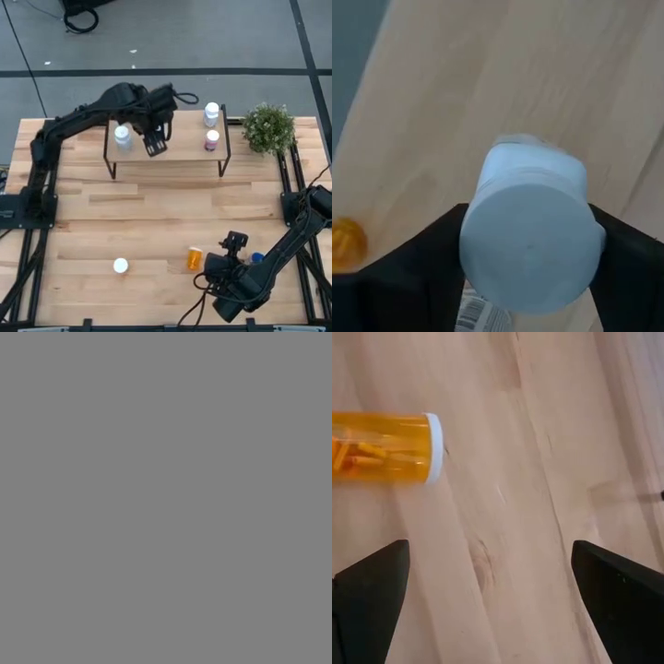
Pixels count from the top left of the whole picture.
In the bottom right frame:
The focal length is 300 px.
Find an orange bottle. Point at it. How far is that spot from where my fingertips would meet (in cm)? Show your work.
Where the fingertips would meet: at (495, 550), depth ≈ 10.9 cm
Orange bottle: at (381, 448), depth ≈ 17.6 cm
Ahead = object depth − fingertip depth = 17.6 − 10.9 = 6.7 cm
Right of the fingertips ≈ -6.0 cm
Down from the fingertips ≈ -4.9 cm
Total distance = √(ahead² + right² + down²) = √(6.7² + (-6.0)² + (-4.9)²) = 10.2 cm
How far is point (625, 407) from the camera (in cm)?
32.0
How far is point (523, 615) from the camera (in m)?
0.242
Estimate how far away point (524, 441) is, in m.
0.255
